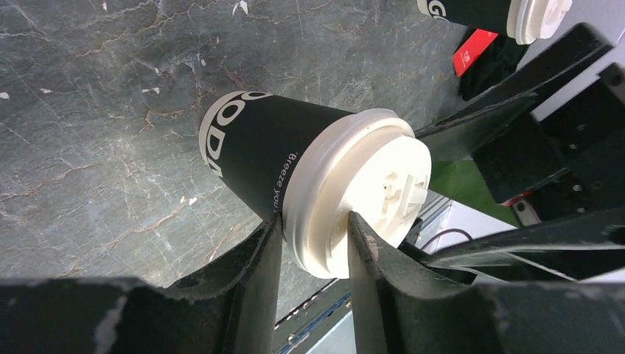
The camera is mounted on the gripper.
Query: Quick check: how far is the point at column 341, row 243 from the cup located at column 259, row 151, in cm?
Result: Close to 5.9 cm.
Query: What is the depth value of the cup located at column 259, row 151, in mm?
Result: It's 156 mm away.
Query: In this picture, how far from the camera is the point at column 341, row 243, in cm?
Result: Roughly 14.3 cm.
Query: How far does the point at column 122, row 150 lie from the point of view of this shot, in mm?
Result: 172 mm, roughly.
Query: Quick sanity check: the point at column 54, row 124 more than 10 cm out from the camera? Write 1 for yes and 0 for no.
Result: 1
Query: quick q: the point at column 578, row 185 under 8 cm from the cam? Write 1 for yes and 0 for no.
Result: 0
